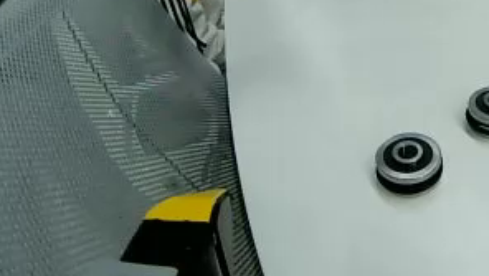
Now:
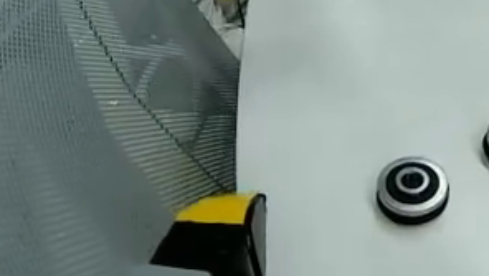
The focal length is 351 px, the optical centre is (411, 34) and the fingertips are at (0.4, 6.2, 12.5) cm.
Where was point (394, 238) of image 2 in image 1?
[394, 208]
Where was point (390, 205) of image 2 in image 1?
[389, 176]
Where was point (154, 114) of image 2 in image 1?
[150, 131]
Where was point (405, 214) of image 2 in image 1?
[403, 182]
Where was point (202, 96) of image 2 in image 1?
[193, 111]
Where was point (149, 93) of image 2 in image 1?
[142, 112]
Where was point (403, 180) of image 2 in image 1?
[400, 153]
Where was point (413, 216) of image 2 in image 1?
[411, 183]
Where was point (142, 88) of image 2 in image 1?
[135, 108]
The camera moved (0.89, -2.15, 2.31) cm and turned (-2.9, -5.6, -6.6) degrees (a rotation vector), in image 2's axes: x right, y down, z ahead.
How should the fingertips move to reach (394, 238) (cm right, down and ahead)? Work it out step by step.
Same point in image 1: (394, 208)
Lens distortion: too large to triangulate
Estimated depth ≈ 17.6 cm
Right of the camera ≈ -1.0 cm
Down from the camera ≈ 11.7 cm
Offset = (right, down, depth) − fingertips = (-1.0, 11.7, 17.6) − (0.4, 6.2, 12.5) = (-1.4, 5.5, 5.1) cm
Between the fingers? no
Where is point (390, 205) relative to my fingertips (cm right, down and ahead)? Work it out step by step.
Same point in image 1: (389, 176)
Lens distortion: too large to triangulate
Estimated depth ≈ 17.9 cm
Right of the camera ≈ -1.2 cm
Down from the camera ≈ 9.6 cm
Offset = (right, down, depth) − fingertips = (-1.2, 9.6, 17.9) − (0.4, 6.2, 12.5) = (-1.6, 3.4, 5.4) cm
Between the fingers? no
